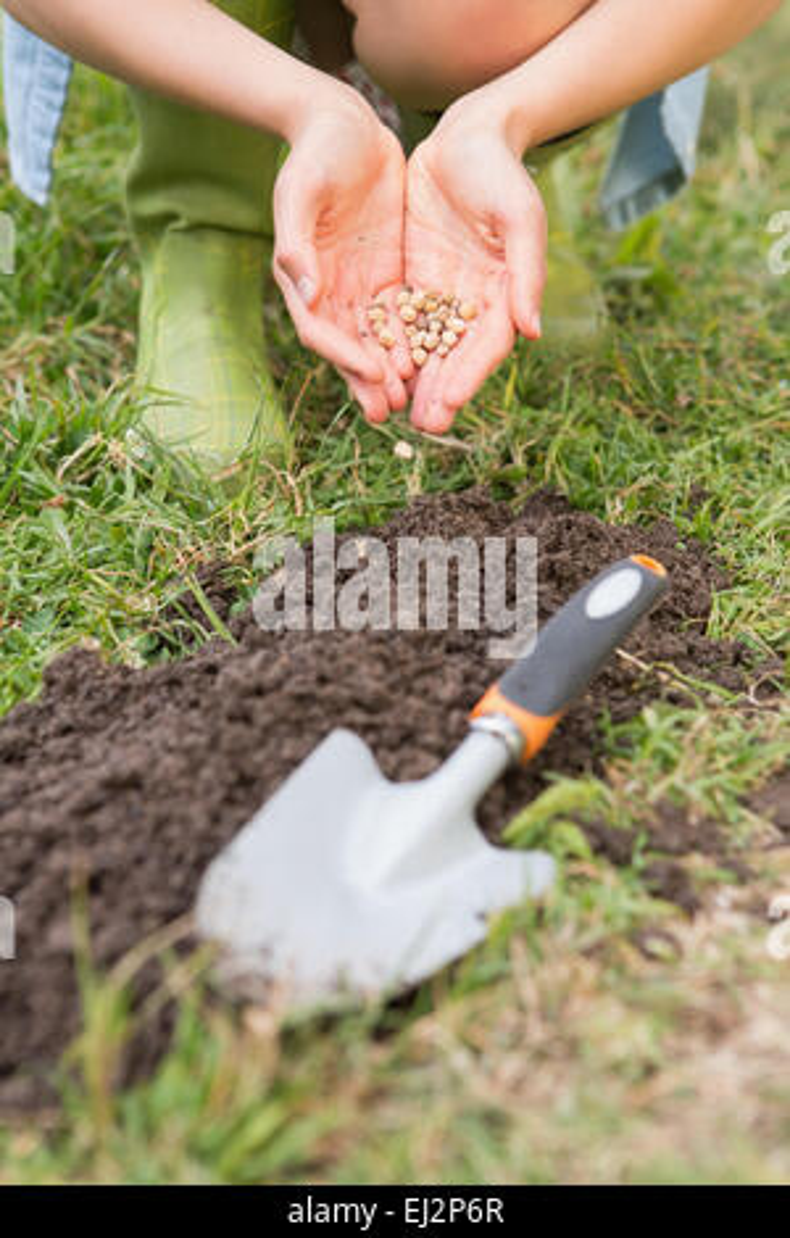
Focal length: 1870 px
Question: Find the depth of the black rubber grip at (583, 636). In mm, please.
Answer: 834

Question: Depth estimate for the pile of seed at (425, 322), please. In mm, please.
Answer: 1014

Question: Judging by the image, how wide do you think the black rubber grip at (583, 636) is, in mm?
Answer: 30

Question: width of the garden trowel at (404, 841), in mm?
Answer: 100

